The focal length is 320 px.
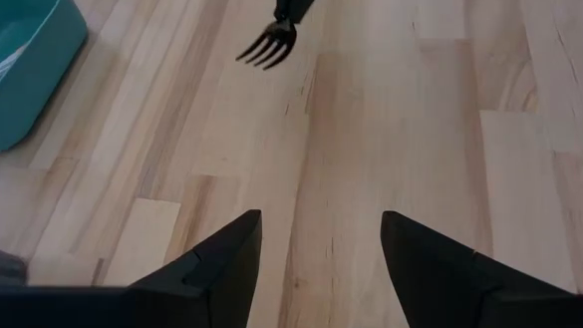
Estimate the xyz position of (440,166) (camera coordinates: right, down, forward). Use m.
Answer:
(0.114, 0.002, 0.243)

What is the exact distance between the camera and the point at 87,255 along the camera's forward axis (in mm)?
251

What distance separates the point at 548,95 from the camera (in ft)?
0.846

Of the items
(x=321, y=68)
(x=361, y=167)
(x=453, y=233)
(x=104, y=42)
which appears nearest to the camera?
(x=453, y=233)

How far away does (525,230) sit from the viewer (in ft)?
0.703

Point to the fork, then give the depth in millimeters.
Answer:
(270, 44), 207 millimeters

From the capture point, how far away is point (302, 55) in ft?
1.029

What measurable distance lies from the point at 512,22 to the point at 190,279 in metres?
0.360

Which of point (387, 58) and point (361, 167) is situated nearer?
point (361, 167)

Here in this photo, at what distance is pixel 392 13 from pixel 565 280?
0.875ft

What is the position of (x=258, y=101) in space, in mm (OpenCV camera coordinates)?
(-30, -57, 296)

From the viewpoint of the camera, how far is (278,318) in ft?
0.694

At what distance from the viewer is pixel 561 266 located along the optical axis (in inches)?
7.93

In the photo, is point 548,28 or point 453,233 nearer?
point 453,233

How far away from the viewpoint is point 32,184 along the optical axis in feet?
0.947

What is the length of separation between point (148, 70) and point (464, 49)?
12.04 inches

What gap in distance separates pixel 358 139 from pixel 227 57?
159 mm

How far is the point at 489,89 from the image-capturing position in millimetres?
268
